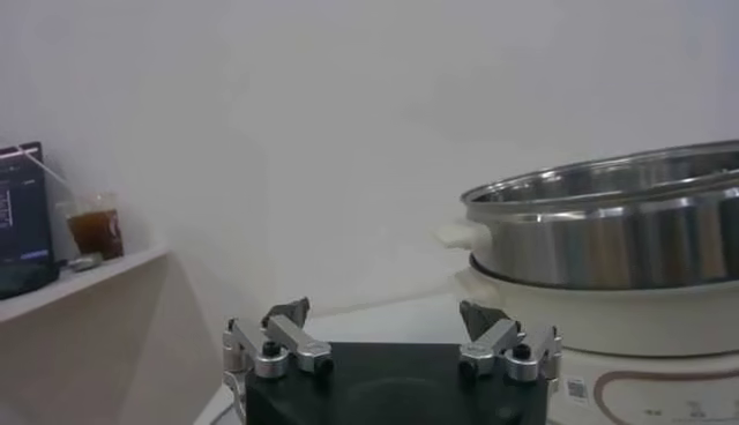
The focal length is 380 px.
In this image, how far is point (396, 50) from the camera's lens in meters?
0.69

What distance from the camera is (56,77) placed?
727mm

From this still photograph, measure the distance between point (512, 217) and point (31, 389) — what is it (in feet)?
3.49

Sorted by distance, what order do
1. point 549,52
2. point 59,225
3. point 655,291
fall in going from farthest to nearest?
1. point 59,225
2. point 549,52
3. point 655,291

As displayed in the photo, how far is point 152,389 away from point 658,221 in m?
0.96

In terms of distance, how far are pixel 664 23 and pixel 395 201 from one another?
1.836ft

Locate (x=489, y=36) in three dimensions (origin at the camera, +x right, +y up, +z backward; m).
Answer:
(0.212, 0.319, -0.680)

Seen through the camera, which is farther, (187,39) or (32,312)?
(32,312)

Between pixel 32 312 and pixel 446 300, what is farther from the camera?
pixel 32 312

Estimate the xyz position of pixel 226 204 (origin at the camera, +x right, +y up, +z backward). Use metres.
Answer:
(-0.288, 0.018, -0.756)

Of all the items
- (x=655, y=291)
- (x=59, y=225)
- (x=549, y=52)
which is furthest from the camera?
(x=59, y=225)

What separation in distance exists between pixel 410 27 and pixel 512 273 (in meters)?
0.52

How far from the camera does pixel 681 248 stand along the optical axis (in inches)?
10.34

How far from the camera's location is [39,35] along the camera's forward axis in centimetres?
71.6

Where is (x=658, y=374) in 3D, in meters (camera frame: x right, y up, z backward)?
(0.216, -0.121, -0.283)

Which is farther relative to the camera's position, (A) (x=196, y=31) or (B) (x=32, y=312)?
(B) (x=32, y=312)

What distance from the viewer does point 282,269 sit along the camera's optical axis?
0.78 m

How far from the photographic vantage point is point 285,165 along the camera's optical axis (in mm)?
739

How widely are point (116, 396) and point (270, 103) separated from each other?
72.5cm

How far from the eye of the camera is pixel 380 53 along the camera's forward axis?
69.6cm

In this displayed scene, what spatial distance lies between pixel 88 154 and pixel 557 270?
854mm

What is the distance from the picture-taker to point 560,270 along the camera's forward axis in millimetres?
303

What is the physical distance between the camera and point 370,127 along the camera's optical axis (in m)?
0.72
